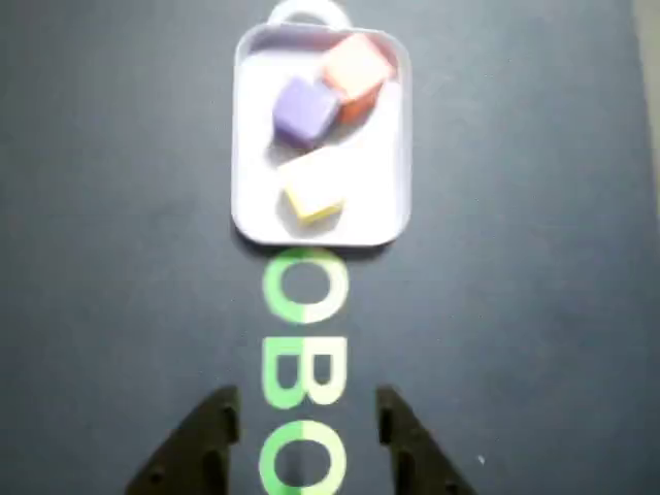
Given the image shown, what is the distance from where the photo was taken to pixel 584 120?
7.83 inches

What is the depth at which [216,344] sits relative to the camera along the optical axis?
16.4cm

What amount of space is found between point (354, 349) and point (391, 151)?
0.102 m

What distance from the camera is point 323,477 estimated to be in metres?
0.171

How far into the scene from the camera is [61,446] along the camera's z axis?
0.153 meters

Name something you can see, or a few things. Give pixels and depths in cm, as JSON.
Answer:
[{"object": "white tray", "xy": [397, 155], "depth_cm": 18.5}, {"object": "orange block", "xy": [355, 67], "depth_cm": 16.8}]

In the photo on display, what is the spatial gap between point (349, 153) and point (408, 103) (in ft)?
0.129

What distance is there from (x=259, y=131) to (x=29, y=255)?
0.378 ft

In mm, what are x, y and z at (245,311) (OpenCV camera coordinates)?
(-38, 28, 168)

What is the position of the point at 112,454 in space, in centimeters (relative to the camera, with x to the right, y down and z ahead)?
(-9.4, 8.9, 15.7)

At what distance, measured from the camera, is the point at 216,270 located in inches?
6.57

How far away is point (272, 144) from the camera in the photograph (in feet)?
0.580

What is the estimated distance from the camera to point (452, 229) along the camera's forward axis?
0.182 metres

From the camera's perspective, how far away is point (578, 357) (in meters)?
0.185

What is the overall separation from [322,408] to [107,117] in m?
0.169
